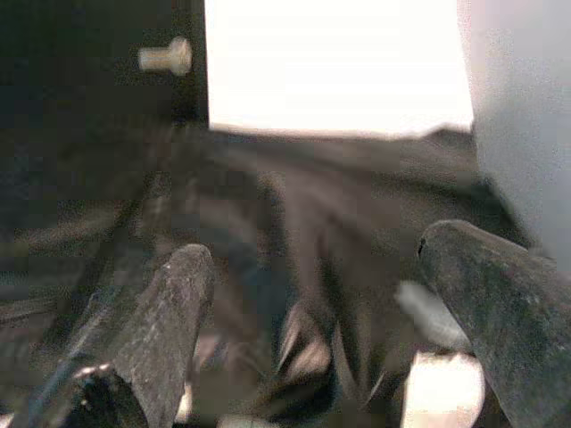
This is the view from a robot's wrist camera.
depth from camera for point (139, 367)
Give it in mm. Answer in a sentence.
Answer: Judging by eye, point (139, 367) is 61 mm from the camera.
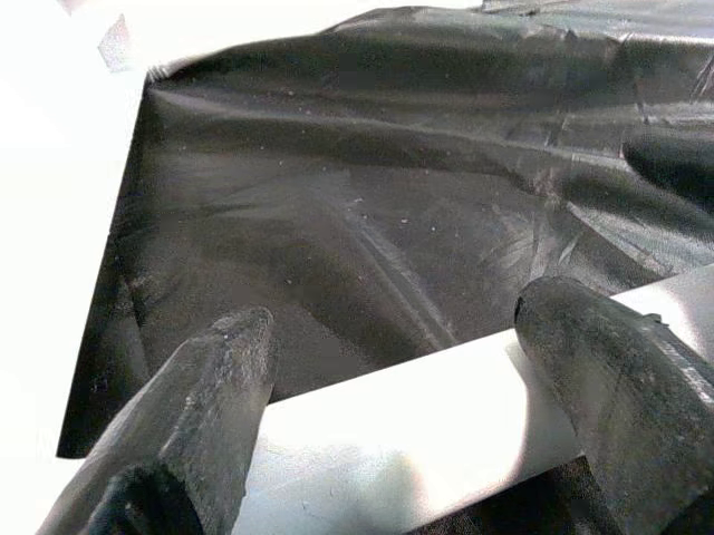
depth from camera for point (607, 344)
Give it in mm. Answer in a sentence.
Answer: Judging by eye, point (607, 344) is 73 mm from the camera.
